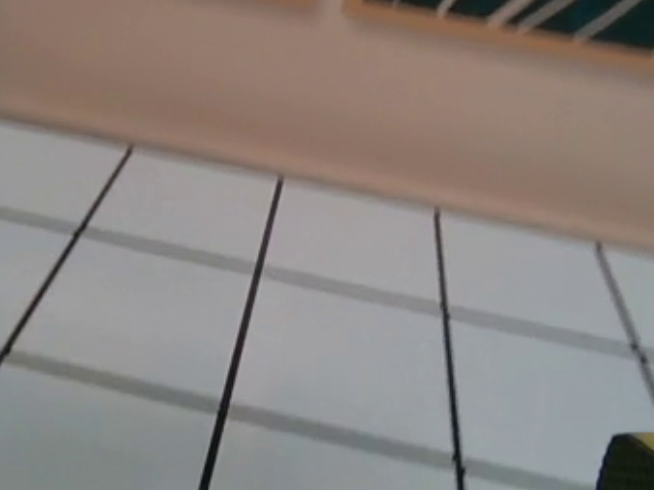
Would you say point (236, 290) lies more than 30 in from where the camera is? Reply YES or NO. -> NO
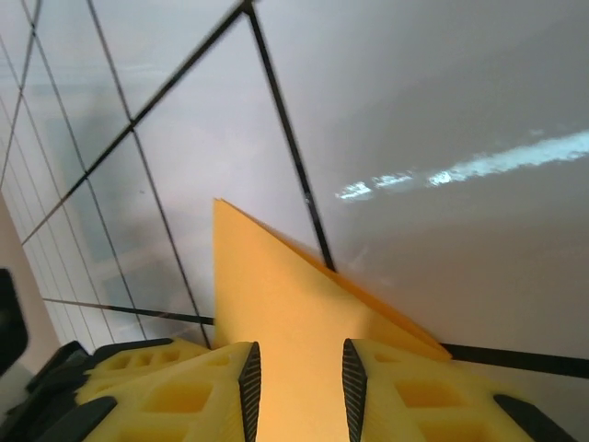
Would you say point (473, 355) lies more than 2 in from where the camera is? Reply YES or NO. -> YES
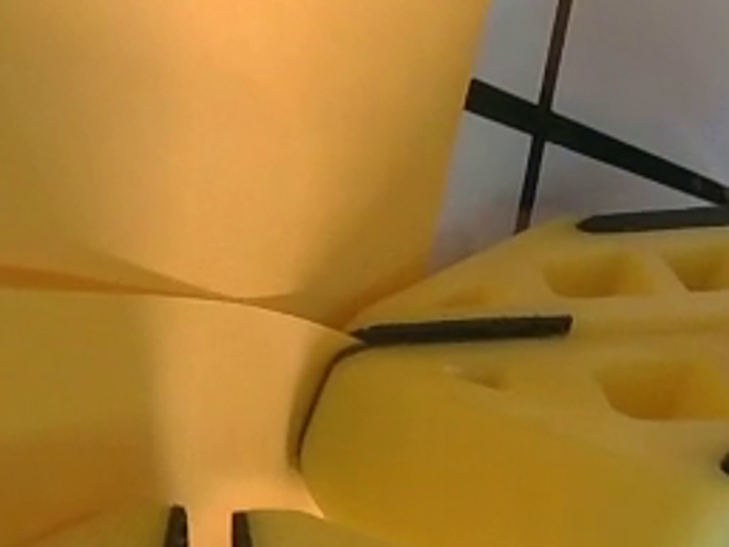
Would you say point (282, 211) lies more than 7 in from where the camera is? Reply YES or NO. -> NO
